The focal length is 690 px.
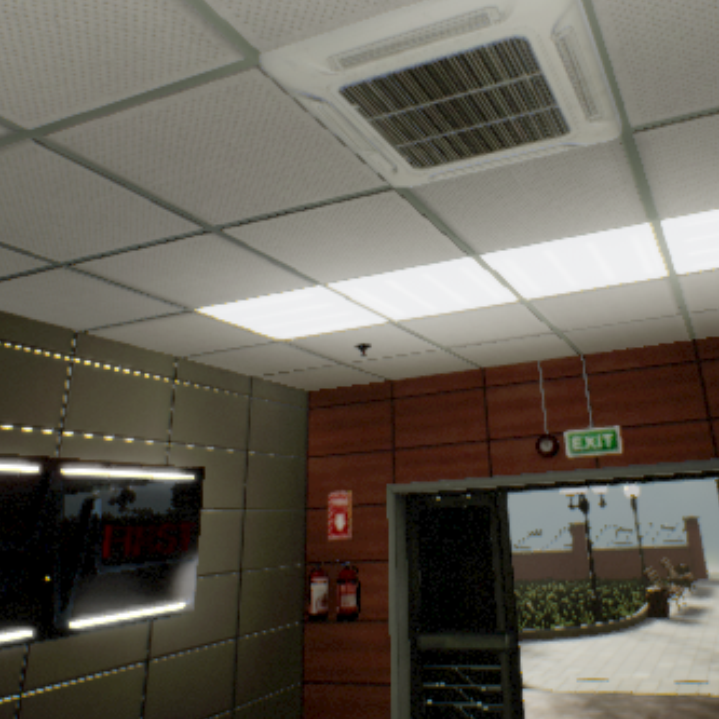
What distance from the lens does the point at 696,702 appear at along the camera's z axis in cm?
764

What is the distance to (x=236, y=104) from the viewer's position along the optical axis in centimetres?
237

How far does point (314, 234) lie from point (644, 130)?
170cm

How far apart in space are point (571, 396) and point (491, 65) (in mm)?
4807

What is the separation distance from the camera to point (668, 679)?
11472 millimetres

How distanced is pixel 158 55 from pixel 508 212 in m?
1.79

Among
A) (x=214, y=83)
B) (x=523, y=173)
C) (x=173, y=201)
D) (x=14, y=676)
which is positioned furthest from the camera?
(x=14, y=676)

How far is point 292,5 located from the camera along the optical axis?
1863mm

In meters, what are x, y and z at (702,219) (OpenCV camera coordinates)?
(1.78, -0.73, 3.32)

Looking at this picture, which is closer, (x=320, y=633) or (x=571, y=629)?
(x=320, y=633)

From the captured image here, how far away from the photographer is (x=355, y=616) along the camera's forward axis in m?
6.95

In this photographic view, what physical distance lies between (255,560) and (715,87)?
5736 millimetres

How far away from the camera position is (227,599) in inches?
253

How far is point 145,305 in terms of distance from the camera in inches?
183

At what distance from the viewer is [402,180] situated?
281cm

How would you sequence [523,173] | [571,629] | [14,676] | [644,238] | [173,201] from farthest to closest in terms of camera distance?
[571,629] > [14,676] > [644,238] > [173,201] > [523,173]

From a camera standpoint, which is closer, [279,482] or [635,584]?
[279,482]

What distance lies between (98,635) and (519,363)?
3.96 meters

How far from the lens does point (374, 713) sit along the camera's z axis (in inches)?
269

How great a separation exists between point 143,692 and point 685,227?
4.85 metres

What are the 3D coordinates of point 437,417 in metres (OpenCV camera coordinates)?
(0.80, 0.53, 7.02)

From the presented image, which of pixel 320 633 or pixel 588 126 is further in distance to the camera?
pixel 320 633

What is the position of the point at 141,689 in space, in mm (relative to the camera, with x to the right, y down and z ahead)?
(-1465, 2220, 5574)
